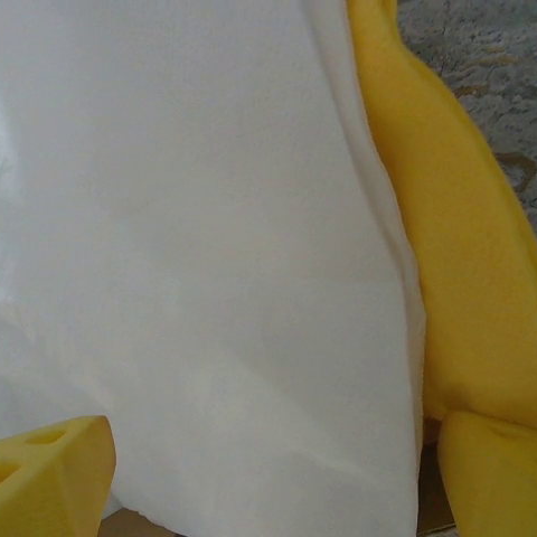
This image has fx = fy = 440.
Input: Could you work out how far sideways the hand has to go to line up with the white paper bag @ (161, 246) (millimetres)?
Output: 33 left
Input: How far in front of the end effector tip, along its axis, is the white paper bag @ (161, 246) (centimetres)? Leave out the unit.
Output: 4.6
